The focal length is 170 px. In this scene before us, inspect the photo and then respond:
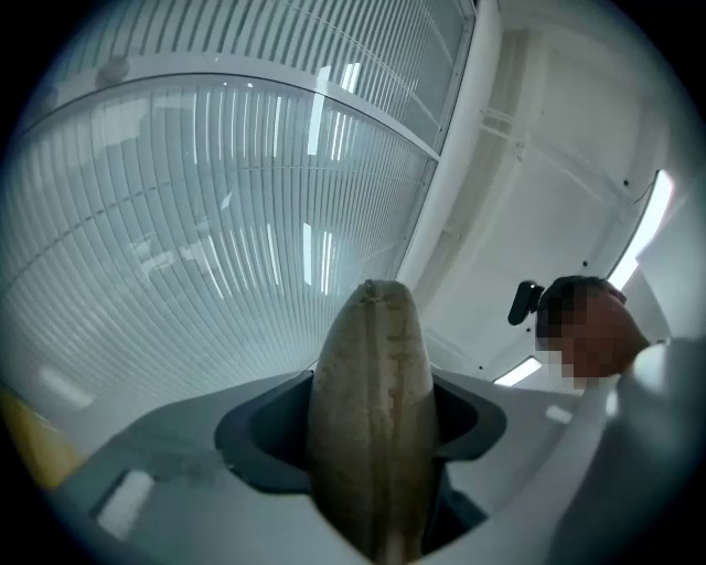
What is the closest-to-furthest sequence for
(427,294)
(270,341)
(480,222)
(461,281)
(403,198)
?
(270,341) → (403,198) → (480,222) → (461,281) → (427,294)

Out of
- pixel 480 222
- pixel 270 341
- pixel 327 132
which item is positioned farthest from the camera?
pixel 480 222

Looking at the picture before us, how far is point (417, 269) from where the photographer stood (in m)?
1.954

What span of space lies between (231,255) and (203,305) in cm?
13.2

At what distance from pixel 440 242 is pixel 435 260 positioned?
286 millimetres

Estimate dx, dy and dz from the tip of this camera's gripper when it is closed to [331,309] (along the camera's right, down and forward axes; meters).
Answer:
(-0.138, 0.076, 0.710)

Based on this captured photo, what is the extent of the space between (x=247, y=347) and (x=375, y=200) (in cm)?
71.7

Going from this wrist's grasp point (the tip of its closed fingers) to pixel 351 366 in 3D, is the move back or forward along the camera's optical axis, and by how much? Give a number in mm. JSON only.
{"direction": "back", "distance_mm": 28}

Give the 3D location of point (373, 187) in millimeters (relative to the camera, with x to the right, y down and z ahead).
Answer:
(60, -366, 575)

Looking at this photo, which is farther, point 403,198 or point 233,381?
point 403,198

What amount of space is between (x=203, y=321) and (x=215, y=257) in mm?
165

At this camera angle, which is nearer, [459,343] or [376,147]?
[376,147]

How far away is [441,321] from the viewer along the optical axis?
251.1cm

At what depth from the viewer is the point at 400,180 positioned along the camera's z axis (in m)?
0.707

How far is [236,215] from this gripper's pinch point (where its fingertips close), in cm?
35.0

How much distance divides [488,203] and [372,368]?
231.4 centimetres

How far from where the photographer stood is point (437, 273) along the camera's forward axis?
231.1cm

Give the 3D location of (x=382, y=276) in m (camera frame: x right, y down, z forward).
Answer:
(0.183, -0.054, 1.216)

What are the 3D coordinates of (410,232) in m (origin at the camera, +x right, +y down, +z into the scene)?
(0.391, -0.378, 1.159)

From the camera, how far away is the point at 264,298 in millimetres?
438

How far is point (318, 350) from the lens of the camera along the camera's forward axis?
0.942 m

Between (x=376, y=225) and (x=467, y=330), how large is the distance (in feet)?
7.976

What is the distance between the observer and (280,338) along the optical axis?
0.591 m

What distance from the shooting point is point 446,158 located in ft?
2.828

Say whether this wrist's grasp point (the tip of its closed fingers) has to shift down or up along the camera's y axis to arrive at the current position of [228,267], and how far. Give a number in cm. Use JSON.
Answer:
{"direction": "up", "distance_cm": 8.9}

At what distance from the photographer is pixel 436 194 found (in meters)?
1.084

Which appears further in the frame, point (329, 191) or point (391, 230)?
point (391, 230)
